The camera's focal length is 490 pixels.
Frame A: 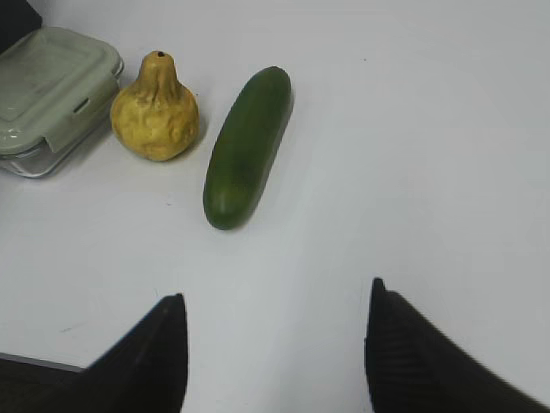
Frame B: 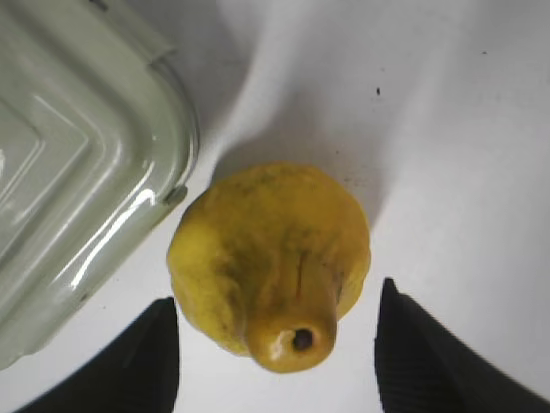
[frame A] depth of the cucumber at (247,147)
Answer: 15.7 inches.
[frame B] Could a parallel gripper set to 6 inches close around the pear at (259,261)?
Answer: Yes.
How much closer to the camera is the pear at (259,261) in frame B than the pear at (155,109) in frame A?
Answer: 10.0 inches.
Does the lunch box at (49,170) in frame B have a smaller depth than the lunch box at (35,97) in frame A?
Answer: Yes.
